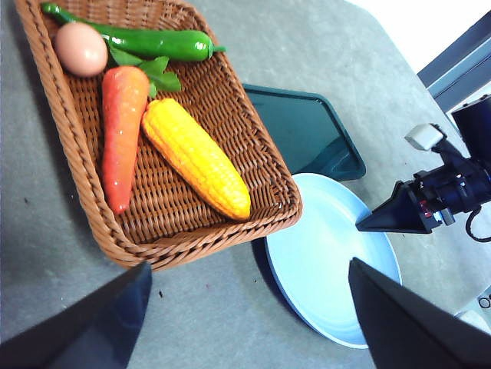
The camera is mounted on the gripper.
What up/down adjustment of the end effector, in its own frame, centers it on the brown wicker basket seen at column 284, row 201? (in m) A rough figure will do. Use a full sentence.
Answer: The gripper's vertical error to the brown wicker basket seen at column 284, row 201, expressed in its own frame, is 0.07 meters down.
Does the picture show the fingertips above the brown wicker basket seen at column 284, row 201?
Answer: Nope.
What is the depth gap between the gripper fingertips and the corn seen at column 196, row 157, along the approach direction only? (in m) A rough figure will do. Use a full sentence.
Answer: The fingertips would come level with the corn seen at column 196, row 157 after a forward move of 0.20 meters.
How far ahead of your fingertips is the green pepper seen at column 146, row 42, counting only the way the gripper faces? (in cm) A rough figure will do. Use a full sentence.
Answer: Ignoring sideways offset, the green pepper seen at column 146, row 42 is ahead of the fingertips along the gripper's pointing direction by 29 centimeters.
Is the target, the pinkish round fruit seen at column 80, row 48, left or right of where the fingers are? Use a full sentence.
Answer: The pinkish round fruit seen at column 80, row 48 lies to the gripper's left.
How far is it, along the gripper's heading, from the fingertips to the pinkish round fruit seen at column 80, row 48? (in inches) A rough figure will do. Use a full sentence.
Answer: The approach-axis offset between the TCP and the pinkish round fruit seen at column 80, row 48 is 9 inches.
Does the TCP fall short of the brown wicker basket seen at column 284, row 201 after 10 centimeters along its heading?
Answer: yep
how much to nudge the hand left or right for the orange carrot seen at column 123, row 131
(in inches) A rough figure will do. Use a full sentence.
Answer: To be in line with the orange carrot seen at column 123, row 131, the fingertips should slide 4 inches left.
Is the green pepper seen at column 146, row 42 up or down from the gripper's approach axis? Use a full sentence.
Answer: For pointing at the green pepper seen at column 146, row 42, the required vertical shift in the tool frame is up.
